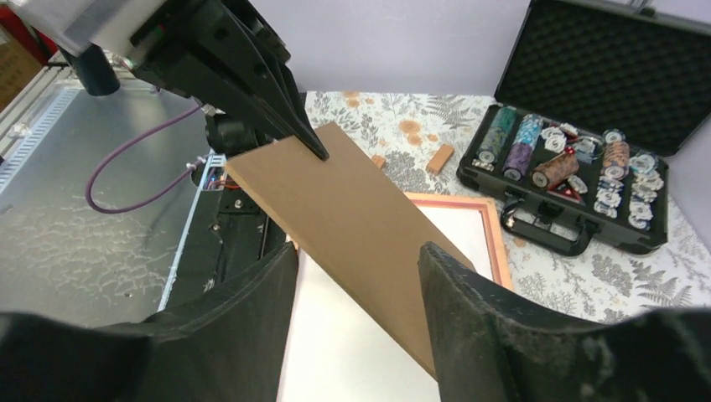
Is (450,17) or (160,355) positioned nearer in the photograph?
(160,355)

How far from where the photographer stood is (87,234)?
58.0cm

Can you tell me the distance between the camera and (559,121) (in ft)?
2.33

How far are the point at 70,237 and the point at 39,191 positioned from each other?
13.6 cm

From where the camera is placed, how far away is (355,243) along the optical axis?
21.1 cm

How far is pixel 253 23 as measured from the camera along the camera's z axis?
231 millimetres

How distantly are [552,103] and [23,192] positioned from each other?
0.98 meters

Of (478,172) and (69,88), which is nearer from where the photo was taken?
(478,172)

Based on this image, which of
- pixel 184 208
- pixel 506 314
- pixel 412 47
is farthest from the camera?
pixel 412 47

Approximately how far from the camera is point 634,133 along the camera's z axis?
66.1cm

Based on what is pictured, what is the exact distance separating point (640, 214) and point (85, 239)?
0.90 m

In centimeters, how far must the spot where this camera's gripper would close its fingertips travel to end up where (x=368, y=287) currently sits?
4.7

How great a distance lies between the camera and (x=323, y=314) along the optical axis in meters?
0.51

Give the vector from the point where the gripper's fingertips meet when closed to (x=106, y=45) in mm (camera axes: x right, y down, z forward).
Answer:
(-124, -97, 27)

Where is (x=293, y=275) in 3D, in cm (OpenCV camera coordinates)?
(-2.6, 2.8, 14.1)

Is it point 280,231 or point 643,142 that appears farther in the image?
point 643,142

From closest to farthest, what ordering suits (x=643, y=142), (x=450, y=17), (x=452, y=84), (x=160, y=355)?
(x=160, y=355) < (x=643, y=142) < (x=450, y=17) < (x=452, y=84)

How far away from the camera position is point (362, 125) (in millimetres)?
765

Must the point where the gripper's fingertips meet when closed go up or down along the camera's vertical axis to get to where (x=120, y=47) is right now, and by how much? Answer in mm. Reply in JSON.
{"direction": "up", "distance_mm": 99}

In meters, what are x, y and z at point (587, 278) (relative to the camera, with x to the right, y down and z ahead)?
(0.356, 0.114, 0.560)

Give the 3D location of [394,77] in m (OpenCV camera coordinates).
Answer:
(0.085, -0.307, 0.870)

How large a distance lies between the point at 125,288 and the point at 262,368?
21.10 inches

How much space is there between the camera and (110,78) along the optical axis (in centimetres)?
79.7

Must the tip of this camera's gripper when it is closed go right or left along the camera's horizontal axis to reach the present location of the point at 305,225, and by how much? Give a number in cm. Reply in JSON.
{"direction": "left", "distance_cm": 2.6}

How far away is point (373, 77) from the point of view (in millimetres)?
870

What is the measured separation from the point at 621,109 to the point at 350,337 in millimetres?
618

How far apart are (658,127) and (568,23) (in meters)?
0.25
